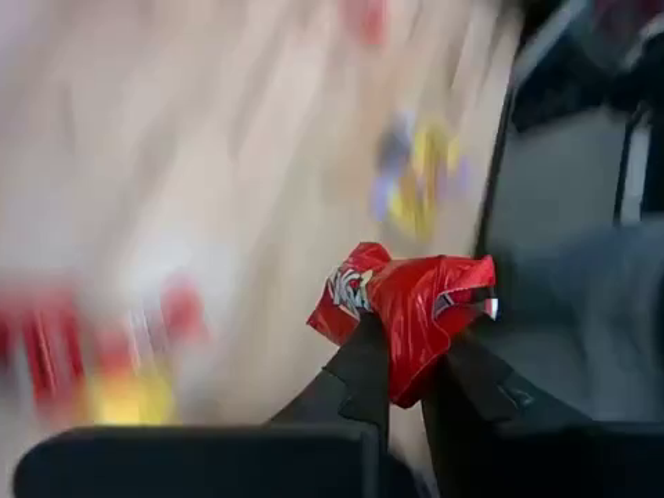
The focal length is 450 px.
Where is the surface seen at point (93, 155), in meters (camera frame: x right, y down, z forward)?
(-0.190, -0.075, 0.371)

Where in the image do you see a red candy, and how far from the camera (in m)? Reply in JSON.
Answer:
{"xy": [404, 311], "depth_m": 0.090}

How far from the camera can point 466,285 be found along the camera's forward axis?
9.6cm

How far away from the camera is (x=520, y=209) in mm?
644

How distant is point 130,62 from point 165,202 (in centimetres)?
12.2

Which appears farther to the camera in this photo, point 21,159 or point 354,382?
point 21,159

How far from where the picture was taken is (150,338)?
0.374m

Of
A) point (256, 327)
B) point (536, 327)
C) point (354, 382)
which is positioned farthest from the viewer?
point (536, 327)

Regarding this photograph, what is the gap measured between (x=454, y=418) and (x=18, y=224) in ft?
1.224

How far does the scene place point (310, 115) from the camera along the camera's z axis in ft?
1.555

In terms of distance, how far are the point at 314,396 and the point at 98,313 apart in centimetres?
34.5

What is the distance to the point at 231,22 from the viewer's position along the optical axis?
0.443 metres

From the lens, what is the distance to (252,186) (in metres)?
0.434

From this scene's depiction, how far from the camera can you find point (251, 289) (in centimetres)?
42.2

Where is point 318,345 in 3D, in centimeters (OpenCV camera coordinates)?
(-1.3, 9.6, 44.8)

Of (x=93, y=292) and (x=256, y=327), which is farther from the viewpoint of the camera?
(x=256, y=327)

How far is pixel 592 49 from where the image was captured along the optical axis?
722mm

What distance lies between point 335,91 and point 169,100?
0.176m
